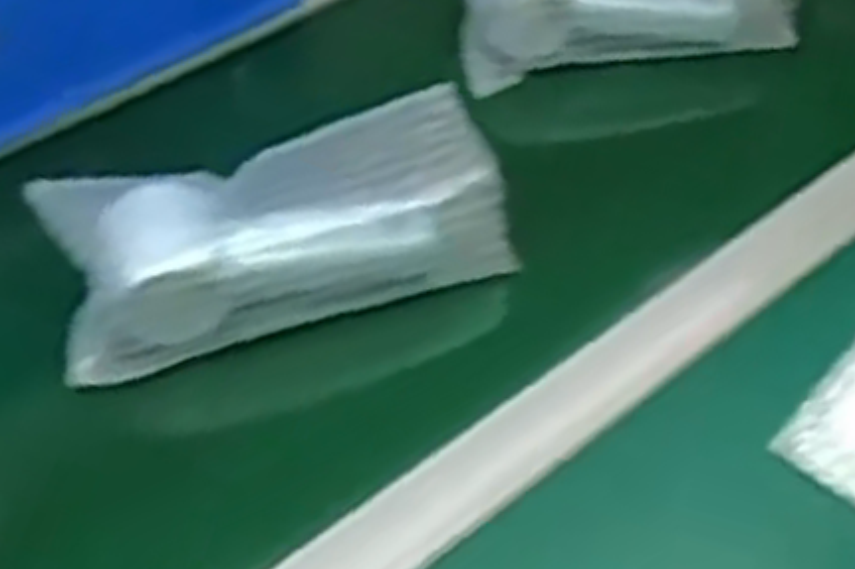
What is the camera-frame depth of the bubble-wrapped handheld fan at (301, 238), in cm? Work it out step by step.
Edge pixels: (79, 279), (501, 177)
Actual span across the view ~ 21.3 cm
Apparent span = sqrt((501 - 79)**2 + (279 - 177)**2) = 434 px
Focal length ~ 1490 px
Distance from the camera = focal length * actual span / apparent span = 1490 * 21.3 / 434 = 73.1 cm
